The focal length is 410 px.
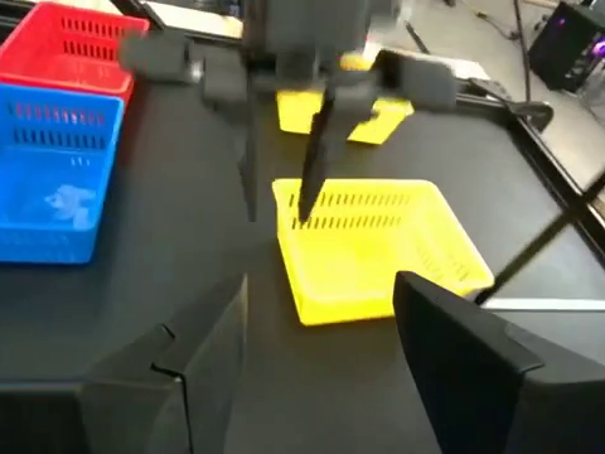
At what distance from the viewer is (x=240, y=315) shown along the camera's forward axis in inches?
3.64

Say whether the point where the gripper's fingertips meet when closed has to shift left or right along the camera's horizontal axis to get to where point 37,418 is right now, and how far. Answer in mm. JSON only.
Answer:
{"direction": "left", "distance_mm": 30}

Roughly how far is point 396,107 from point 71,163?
0.326m

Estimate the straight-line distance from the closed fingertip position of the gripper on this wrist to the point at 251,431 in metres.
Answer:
0.181

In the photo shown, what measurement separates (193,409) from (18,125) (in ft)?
1.238

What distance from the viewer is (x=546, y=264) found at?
424 millimetres

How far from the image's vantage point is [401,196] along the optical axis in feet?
1.200

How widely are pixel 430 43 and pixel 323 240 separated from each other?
3009mm

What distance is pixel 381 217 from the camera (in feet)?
1.242

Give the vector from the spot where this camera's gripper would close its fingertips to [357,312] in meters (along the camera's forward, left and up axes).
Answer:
(0.198, -0.032, -0.044)

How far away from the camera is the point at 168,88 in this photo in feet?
1.560

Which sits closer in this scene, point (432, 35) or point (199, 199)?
point (199, 199)

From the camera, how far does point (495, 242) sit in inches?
16.87

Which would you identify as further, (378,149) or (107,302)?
(378,149)

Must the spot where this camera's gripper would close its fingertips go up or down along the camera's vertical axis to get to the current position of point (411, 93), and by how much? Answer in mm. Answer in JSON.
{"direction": "up", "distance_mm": 89}

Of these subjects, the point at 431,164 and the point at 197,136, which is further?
the point at 431,164

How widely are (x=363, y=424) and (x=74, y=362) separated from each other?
0.615 ft

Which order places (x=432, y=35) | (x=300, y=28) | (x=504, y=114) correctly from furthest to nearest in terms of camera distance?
(x=432, y=35), (x=504, y=114), (x=300, y=28)

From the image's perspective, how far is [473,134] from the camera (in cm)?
57.6

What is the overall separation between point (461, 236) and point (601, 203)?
9.4 cm

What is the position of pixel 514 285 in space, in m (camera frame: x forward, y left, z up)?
(0.392, -0.200, -0.055)

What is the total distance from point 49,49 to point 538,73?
3.461 metres

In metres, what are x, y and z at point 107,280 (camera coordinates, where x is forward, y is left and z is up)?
(0.294, 0.141, -0.039)

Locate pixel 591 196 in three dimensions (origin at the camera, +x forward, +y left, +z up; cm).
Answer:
(26.6, -18.5, 2.0)

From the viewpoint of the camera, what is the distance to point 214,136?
436 mm

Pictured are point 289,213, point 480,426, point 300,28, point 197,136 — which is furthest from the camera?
point 197,136

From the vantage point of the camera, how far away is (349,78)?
219mm
